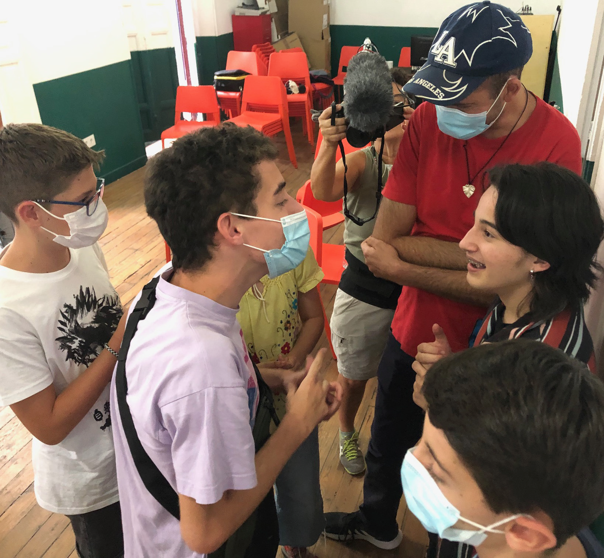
Of the blue surgical mask at [439, 506] and the furry microphone windscreen, which sits deeper in the scene?
Answer: The furry microphone windscreen
Quick question, how long is the furry microphone windscreen?
Answer: 0.17 metres
What's the distance from my viewpoint to the white face mask at [81, 226]?
Answer: 1.36 metres
